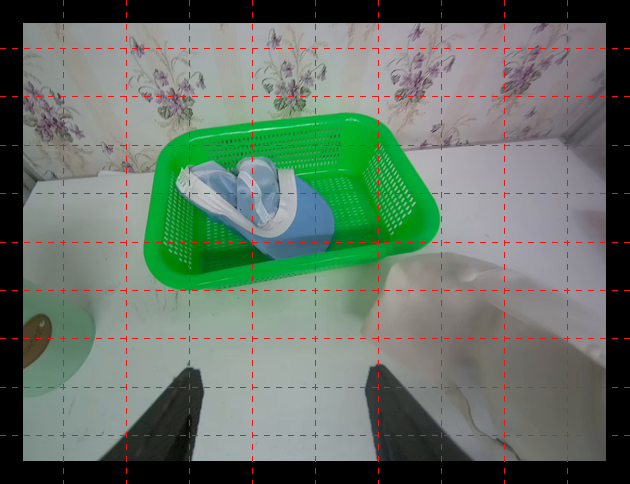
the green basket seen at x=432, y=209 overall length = 37.4cm
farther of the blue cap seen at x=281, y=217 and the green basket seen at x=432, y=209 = The blue cap
